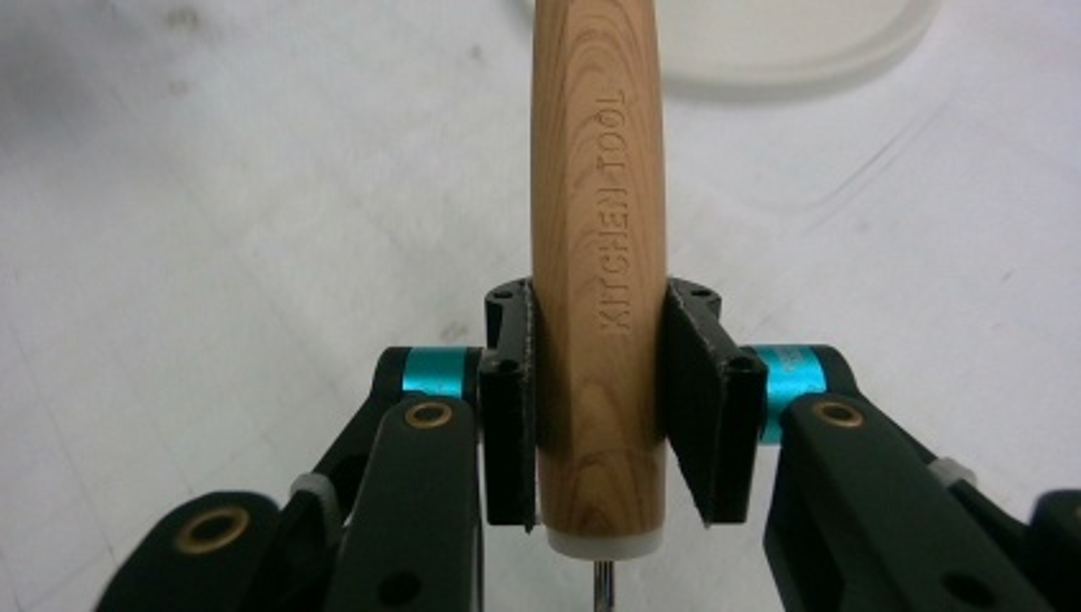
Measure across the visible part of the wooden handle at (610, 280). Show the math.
Actual size ≈ 2.1 cm
Opposite edges: (534, 280), (666, 280)
Size in the image = 666 − 534 = 132 px
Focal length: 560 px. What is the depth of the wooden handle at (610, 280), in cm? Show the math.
Distance = focal length × actual size ÷ size in the image = 560 × 2.1 ÷ 132 = 8.9 cm
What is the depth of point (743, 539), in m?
0.148
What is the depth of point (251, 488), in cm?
16.2
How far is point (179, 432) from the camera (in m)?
0.172
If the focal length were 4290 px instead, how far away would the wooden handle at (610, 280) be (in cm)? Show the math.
Distance = focal length × actual size ÷ size in the image = 4290 × 2.1 ÷ 132 = 68.2 cm
